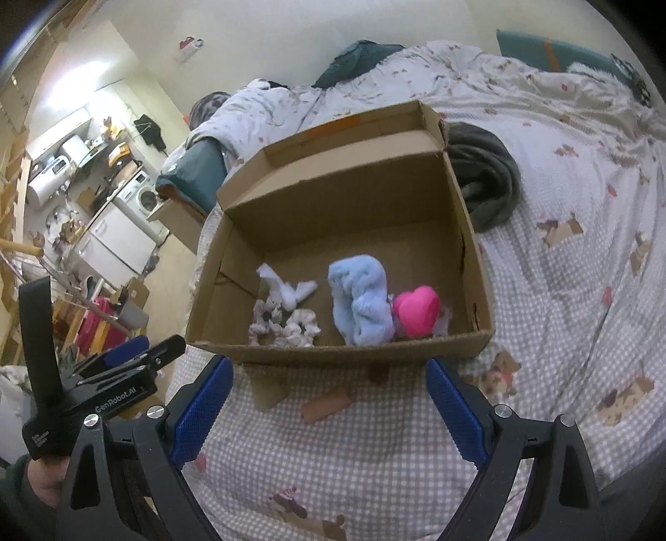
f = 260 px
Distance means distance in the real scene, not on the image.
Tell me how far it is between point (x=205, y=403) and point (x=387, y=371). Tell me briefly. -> Roughly 19.1 cm.
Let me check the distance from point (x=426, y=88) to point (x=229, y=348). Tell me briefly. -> Estimated: 104.2 cm.
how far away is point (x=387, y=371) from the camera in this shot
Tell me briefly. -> Around 23.8 cm.
